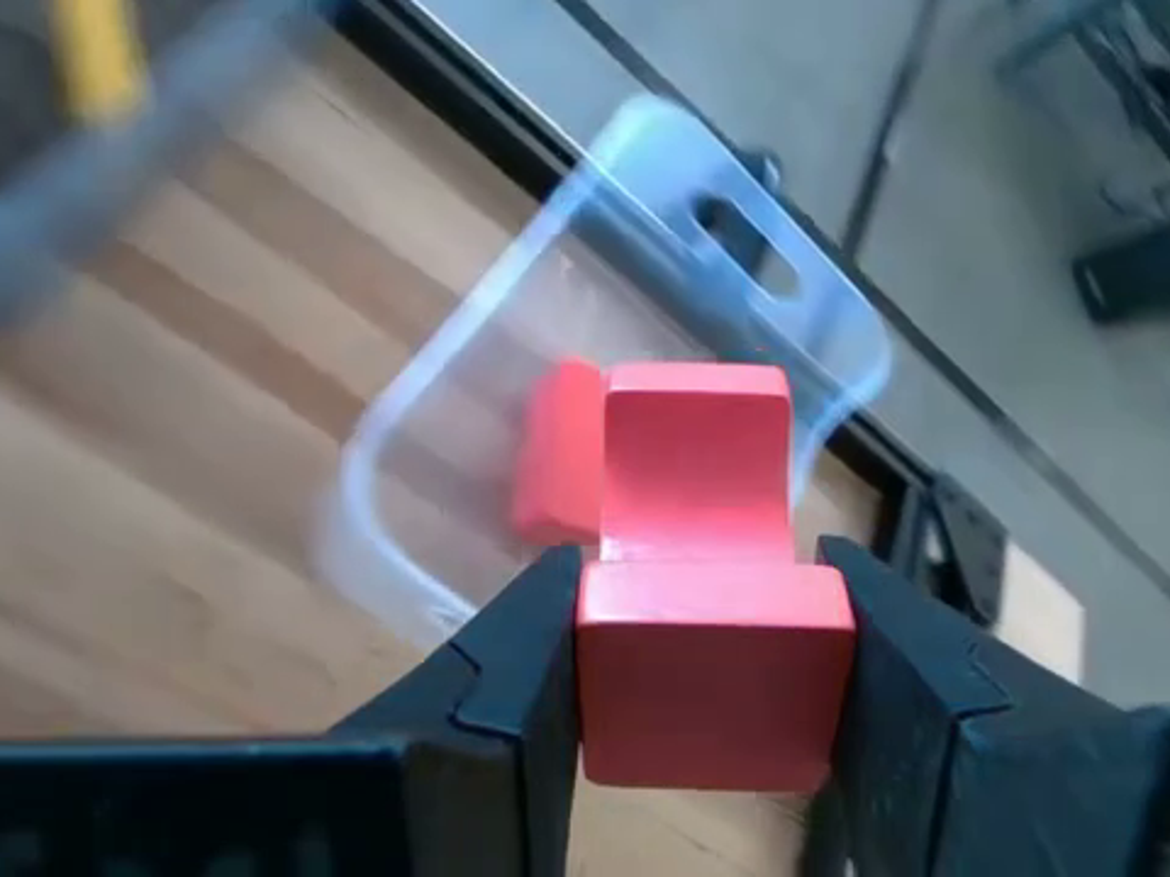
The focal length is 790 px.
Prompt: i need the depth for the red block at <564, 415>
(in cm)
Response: 27.8 centimeters.

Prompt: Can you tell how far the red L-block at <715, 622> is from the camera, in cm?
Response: I'd say 8.3 centimeters.

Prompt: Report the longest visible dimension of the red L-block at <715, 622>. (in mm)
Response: It's about 52 millimeters long.

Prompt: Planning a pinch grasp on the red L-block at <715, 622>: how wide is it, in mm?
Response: Somewhere near 29 millimeters.

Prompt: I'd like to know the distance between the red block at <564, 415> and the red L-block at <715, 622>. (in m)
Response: About 0.199 meters.

